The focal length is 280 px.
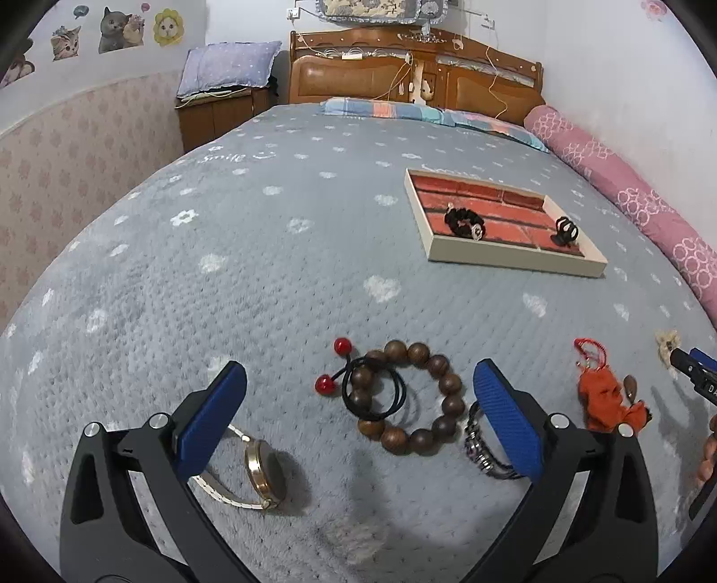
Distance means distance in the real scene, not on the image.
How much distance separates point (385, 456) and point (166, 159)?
6.476 feet

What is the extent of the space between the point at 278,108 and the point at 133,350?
62.51 inches

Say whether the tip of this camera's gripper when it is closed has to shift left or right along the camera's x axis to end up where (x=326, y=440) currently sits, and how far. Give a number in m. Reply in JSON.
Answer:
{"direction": "left", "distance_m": 0.023}

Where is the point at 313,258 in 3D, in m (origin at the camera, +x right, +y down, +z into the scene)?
(-0.052, -0.031, 0.320)

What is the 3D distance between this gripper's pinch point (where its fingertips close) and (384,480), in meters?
0.10

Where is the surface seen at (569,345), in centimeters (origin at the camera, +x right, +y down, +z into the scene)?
(23.6, 6.8, 24.0)

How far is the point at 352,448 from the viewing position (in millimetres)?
172

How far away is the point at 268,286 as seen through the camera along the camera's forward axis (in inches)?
11.07

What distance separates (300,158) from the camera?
2.019ft

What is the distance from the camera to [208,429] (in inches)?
2.79

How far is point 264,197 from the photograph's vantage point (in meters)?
0.44

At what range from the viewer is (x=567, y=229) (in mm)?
421

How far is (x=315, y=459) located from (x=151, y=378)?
6.21 inches

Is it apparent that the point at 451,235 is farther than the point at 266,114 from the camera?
No

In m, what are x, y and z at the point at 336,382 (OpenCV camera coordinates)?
(-0.017, 0.076, 0.209)

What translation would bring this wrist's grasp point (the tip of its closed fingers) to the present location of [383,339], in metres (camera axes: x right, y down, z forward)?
(0.023, 0.013, 0.115)

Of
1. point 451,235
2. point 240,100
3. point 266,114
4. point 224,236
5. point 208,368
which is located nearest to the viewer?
point 208,368

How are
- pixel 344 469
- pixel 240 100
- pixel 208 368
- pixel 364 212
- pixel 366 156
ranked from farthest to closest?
pixel 240 100 → pixel 366 156 → pixel 364 212 → pixel 208 368 → pixel 344 469

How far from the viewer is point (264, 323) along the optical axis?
246 mm

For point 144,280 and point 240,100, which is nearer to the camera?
point 144,280

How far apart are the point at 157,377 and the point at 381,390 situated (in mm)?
195

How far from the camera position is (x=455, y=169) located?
0.63m

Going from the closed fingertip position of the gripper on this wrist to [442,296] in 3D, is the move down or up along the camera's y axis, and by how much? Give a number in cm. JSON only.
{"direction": "up", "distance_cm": 2.3}

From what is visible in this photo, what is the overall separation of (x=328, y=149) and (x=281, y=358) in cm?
63.4

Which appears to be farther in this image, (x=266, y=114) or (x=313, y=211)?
(x=266, y=114)

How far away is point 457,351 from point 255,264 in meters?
0.24

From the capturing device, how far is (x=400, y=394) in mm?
196
